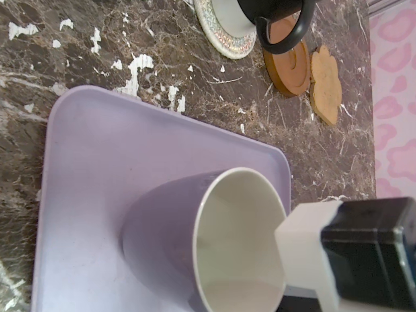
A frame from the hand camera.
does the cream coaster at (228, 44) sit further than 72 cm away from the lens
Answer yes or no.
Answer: no
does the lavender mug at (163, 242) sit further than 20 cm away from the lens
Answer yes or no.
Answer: no
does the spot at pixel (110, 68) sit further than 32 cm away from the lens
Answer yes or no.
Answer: no
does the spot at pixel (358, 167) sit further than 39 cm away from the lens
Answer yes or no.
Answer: yes
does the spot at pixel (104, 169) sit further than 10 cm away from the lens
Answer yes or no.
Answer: yes
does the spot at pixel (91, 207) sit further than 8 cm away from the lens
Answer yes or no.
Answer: yes
